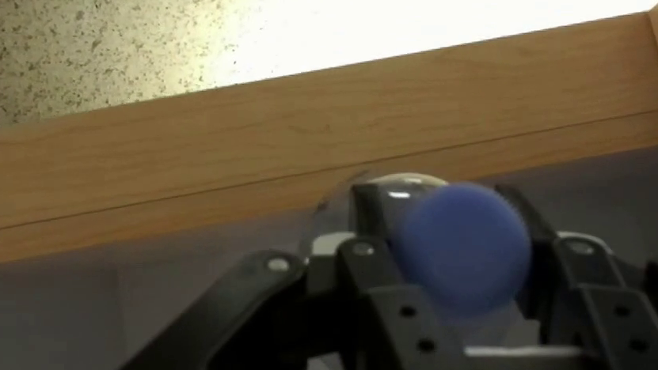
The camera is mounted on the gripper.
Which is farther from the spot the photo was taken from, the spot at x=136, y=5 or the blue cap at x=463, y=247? spot at x=136, y=5
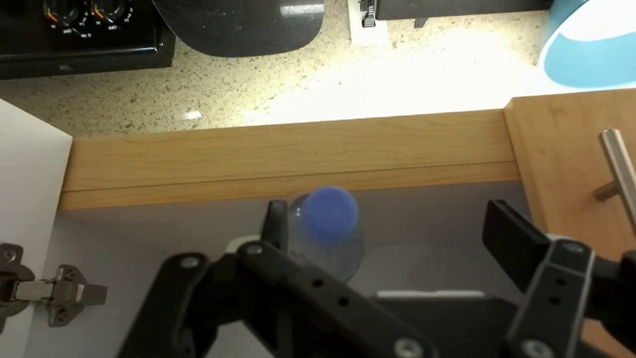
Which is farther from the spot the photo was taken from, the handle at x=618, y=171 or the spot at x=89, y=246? spot at x=89, y=246
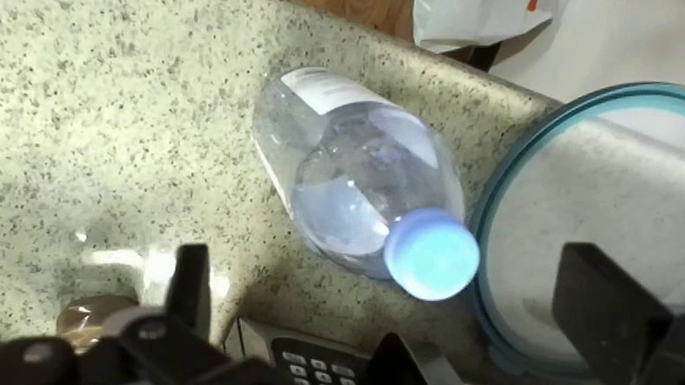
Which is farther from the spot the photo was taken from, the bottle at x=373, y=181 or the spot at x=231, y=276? spot at x=231, y=276
